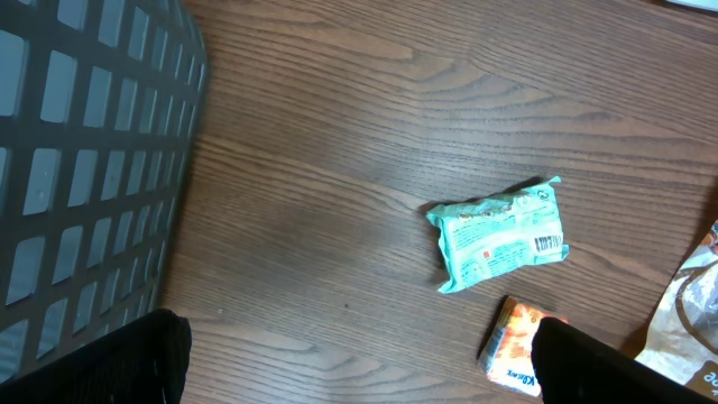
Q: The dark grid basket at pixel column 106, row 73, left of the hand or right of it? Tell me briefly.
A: Going by the photo, left.
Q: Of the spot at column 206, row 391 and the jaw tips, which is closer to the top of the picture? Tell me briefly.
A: The jaw tips are nearer the top of the picture than the spot at column 206, row 391.
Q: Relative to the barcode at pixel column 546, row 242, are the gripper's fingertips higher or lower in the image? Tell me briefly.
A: The gripper's fingertips are lower in the image.
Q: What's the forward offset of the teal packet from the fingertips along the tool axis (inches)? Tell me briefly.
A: Approx. 7.8 inches.
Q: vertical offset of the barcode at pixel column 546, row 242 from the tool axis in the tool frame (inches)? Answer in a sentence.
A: The gripper's vertical error to the barcode at pixel column 546, row 242, expressed in its own frame, is 3.9 inches down.
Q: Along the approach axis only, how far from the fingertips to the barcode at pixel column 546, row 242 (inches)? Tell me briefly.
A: 7.8 inches more.
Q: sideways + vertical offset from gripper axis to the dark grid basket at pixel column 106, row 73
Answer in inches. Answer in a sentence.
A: Shift 4.4 inches to the left and 2.1 inches up.
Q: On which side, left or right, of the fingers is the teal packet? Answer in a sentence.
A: I'm going with right.
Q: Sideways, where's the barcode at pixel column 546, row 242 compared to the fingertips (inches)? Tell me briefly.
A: Looks like 6.4 inches to the right.
